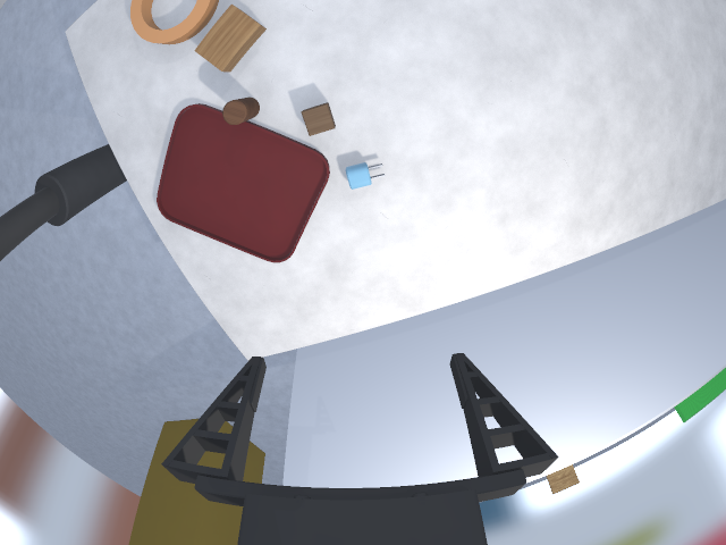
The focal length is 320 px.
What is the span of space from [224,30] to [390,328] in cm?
68.1

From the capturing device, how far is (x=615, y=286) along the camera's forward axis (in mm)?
600

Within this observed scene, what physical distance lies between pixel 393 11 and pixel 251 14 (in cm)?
15.7

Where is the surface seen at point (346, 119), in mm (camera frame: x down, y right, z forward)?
(-174, -19, 341)

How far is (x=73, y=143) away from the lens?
81.8 centimetres

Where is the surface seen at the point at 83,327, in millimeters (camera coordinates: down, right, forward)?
(307, -1562, 1313)

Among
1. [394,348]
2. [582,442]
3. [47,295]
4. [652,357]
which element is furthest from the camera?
[47,295]

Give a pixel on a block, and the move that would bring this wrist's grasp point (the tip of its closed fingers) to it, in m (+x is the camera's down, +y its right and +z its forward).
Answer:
(318, 119), offset (-0.199, -0.045, 0.179)

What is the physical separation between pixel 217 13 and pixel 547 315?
780 mm

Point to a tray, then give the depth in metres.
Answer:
[239, 183], 0.371 metres

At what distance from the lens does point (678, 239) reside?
0.60 m

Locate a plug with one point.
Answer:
[361, 175]

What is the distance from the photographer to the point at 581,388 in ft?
1.52

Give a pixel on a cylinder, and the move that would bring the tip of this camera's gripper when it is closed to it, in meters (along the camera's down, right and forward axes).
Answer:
(241, 110), offset (-0.198, -0.118, 0.142)

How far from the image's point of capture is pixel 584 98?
0.32 metres

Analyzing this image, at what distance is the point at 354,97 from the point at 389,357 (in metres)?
0.54

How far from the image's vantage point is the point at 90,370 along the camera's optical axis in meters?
1.52

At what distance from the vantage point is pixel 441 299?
0.49 metres

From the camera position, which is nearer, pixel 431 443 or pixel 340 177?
pixel 340 177

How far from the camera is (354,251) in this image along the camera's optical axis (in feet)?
1.43

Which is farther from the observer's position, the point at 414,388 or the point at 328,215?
the point at 414,388
